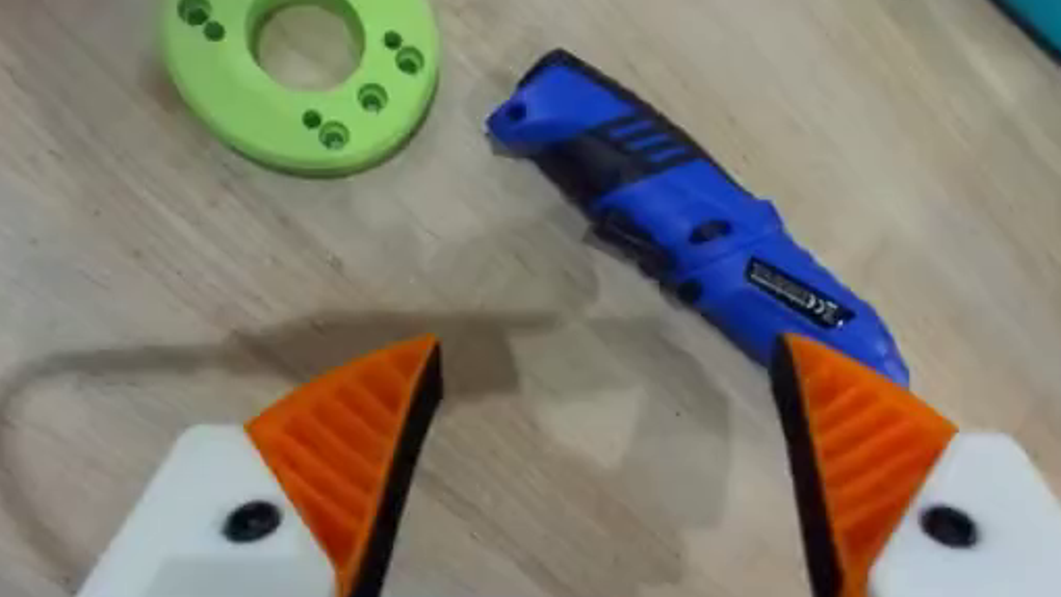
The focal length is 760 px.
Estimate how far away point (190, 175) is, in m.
0.264
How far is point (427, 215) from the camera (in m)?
0.290
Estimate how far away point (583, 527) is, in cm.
31.0
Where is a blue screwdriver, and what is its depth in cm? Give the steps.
Location: (679, 221)
Opposite edges: (665, 289), (746, 190)
Apparent size = √((746 - 665)² + (289 - 190)²) = 128 px
Real size ≈ 5.0 cm
Distance = focal length × real size / apparent size = 760 × 5.0 / 128 = 29.7 cm
